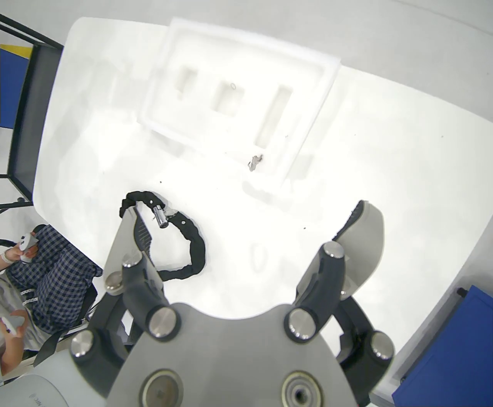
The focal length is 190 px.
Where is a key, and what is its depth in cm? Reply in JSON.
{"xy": [255, 161], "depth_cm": 29.6}
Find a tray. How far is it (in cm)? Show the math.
Position in the image: (251, 39)
Edges: (214, 150), (259, 34)
Apparent span = √((259 − 214)² + (150 − 34)²) = 124 px
Actual span ≈ 19.6 cm
Depth = focal length × actual span / apparent span = 190 × 19.6 / 124 = 30.0 cm
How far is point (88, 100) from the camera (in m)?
0.45
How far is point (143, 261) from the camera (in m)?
0.09
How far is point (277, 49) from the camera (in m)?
0.27
